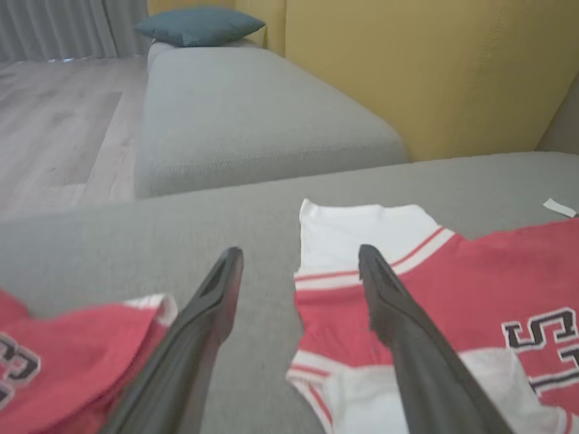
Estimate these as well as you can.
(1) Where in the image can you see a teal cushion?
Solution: (198, 25)
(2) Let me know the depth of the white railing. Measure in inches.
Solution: I can't answer that: there isn't a white railing in the photo.
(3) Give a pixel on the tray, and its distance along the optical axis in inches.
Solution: The camera can't see the tray from here.
